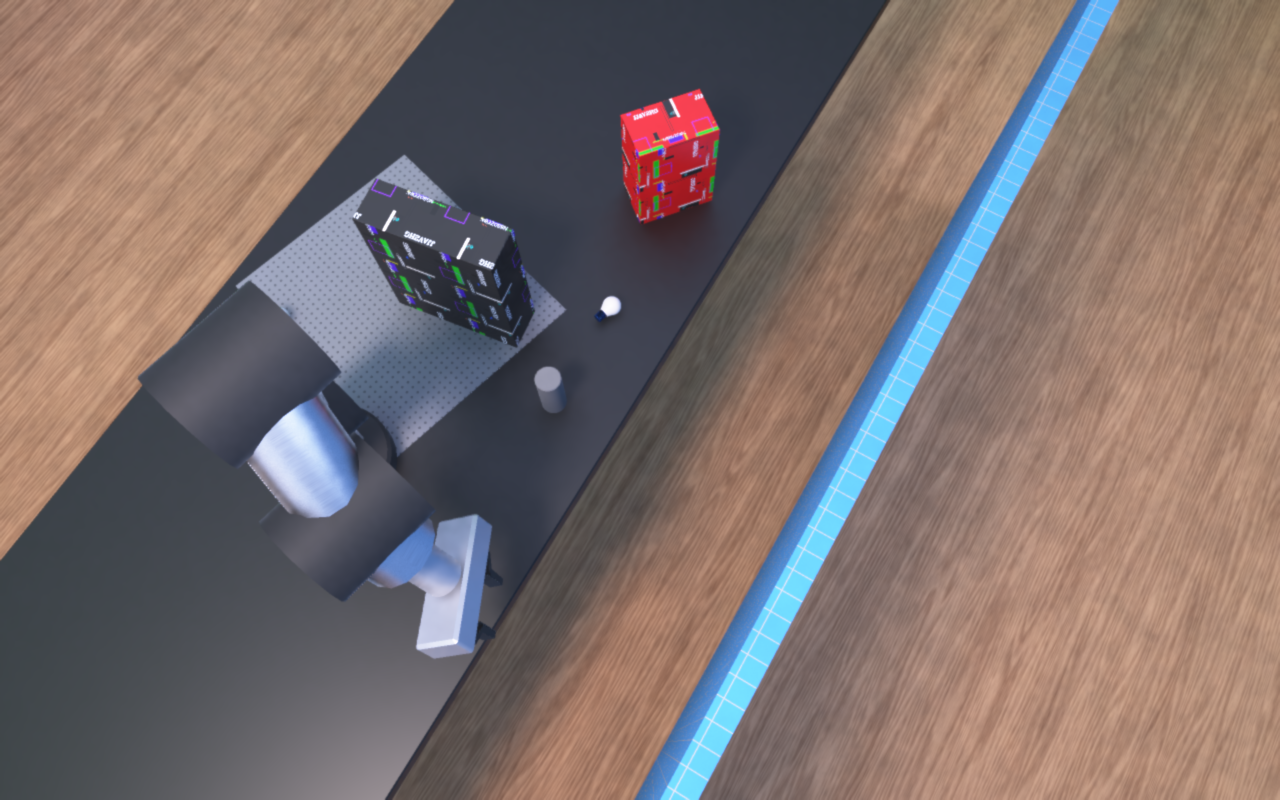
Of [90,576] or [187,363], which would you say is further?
[90,576]

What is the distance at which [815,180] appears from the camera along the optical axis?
2.03m

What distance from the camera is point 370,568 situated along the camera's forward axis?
2.681ft

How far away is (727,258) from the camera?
4.208 ft

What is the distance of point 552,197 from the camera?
1.30m

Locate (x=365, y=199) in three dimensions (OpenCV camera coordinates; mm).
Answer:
(-302, -221, 1056)

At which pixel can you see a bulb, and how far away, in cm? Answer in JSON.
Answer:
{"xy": [608, 308], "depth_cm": 122.2}

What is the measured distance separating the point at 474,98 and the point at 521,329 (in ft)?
1.23

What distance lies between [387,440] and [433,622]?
306 mm

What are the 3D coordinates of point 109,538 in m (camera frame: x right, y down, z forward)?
(-0.635, 0.166, 1.149)

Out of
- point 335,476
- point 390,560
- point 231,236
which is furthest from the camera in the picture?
point 231,236

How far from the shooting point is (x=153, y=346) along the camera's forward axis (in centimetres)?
191.8

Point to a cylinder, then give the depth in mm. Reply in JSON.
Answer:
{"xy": [550, 389], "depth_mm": 1122}

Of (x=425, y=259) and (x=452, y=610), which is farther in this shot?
(x=425, y=259)

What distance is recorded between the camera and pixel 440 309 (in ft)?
3.96

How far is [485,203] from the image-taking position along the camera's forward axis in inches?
51.15

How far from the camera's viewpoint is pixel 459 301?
115.3 centimetres

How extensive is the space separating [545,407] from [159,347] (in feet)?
3.68

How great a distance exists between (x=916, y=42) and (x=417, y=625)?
1723 millimetres
